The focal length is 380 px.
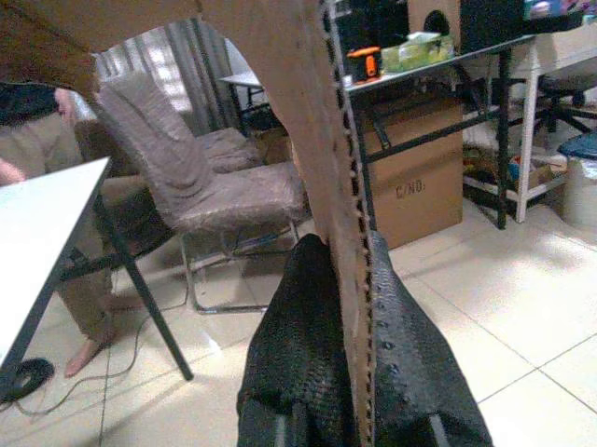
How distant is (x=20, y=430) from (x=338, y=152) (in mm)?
1464

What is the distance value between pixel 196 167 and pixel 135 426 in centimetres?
81.5

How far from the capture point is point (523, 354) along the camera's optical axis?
3.295ft

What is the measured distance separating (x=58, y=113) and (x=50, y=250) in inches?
35.84

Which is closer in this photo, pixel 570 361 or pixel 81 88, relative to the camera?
pixel 81 88

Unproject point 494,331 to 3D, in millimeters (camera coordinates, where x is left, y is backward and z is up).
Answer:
(-550, -1082, -311)

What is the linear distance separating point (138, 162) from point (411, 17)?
0.959m

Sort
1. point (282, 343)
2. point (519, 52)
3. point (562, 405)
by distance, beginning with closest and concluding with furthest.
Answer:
1. point (282, 343)
2. point (562, 405)
3. point (519, 52)

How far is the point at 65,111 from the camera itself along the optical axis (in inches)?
49.36

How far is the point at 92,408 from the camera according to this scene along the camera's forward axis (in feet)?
3.703

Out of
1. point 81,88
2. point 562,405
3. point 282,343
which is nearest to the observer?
point 282,343

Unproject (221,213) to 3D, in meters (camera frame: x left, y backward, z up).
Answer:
(0.238, -1.172, 0.023)

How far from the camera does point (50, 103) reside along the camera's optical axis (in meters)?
1.192

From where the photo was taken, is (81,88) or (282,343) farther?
(81,88)

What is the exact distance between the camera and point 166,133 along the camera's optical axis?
1.276 m

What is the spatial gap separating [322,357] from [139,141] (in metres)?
1.219

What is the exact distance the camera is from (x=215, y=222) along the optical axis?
1183 mm

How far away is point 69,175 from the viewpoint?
2.769 ft

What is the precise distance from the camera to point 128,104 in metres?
1.168

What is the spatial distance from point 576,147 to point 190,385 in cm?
142.9

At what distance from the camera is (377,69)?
3.422 feet

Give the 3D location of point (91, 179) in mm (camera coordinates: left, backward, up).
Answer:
(425, -787, 86)

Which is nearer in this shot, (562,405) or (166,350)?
(562,405)
